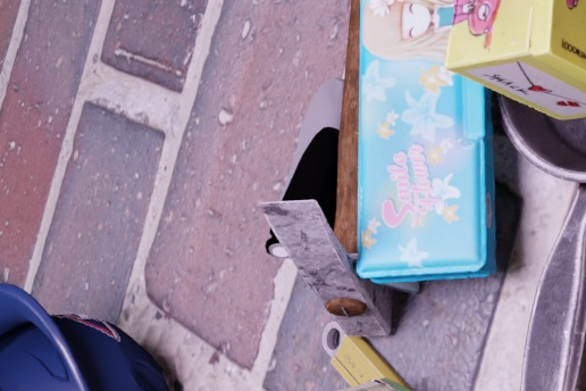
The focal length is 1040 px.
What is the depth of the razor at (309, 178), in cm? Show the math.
Edges: (337, 79), (285, 257)
Physical size across the line of sight: about 15.6 cm
Size in the image = sqrt((337 - 285)^2 + (257 - 79)^2) = 185 px
Distance from the camera = focal length * physical size / size in the image = 1040 * 15.6 / 185 = 87.7 cm
